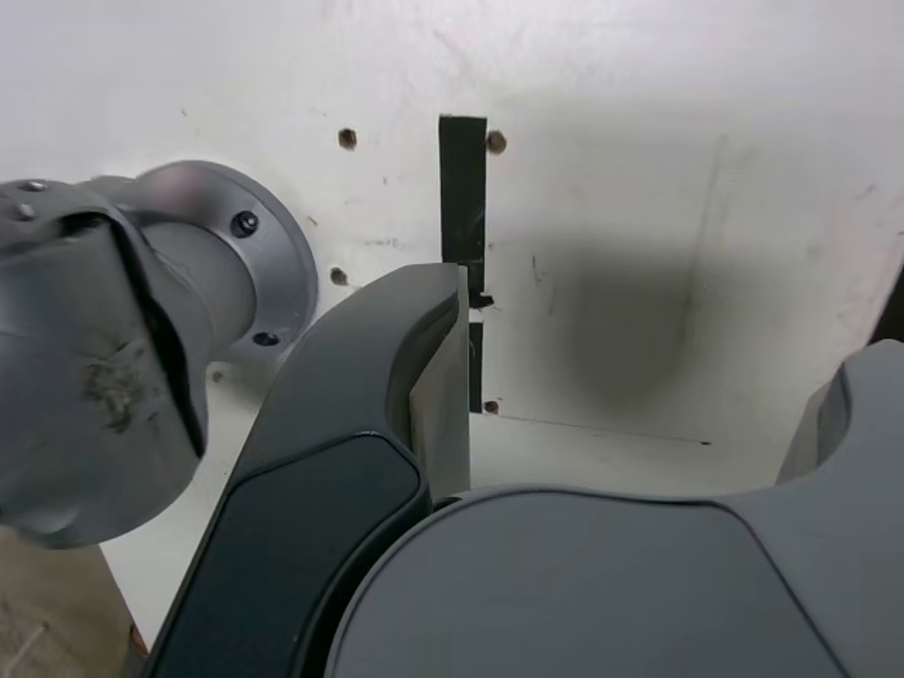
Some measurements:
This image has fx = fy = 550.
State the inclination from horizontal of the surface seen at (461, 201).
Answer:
0 degrees
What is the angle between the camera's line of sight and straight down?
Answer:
33 degrees
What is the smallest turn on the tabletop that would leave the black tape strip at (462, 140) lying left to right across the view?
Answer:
87 degrees
